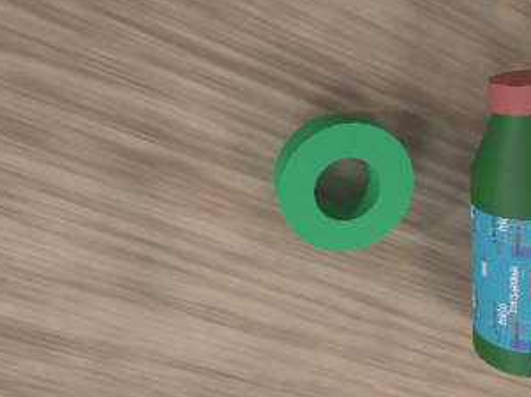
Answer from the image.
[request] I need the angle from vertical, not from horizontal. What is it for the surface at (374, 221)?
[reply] about 89 degrees
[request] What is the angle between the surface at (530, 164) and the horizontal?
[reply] about 29 degrees
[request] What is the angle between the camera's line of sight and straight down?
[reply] about 24 degrees
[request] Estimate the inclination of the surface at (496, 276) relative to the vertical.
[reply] about 31 degrees
